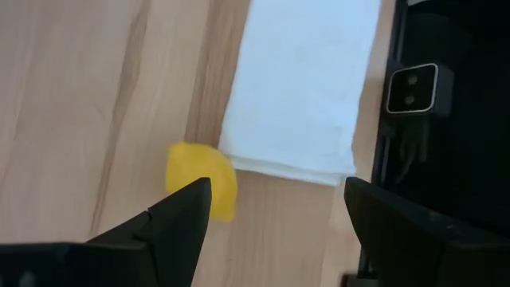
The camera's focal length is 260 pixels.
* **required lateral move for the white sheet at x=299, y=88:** Right
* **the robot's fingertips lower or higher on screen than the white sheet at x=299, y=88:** Lower
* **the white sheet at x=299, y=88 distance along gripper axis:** 12.2 cm
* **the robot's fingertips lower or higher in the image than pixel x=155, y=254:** Higher
